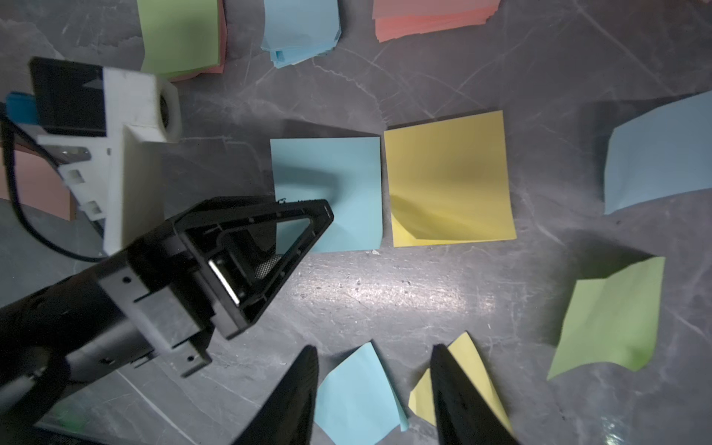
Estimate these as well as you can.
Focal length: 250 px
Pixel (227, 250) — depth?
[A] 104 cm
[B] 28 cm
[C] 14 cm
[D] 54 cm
C
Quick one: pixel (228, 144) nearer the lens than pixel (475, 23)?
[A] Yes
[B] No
B
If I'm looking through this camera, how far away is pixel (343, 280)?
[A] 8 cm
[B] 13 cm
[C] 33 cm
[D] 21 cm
D
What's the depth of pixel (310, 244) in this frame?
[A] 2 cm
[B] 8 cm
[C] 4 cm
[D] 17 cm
D
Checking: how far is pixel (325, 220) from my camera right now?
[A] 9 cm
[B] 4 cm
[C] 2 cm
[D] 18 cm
D
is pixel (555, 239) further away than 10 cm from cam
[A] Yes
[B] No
A
